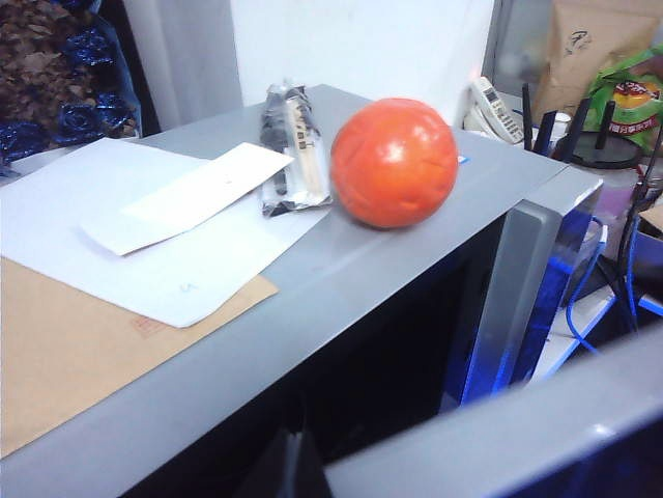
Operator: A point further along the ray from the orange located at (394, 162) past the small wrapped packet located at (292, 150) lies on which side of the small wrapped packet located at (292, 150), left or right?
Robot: left
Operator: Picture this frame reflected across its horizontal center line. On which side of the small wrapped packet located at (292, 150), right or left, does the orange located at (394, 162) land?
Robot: right
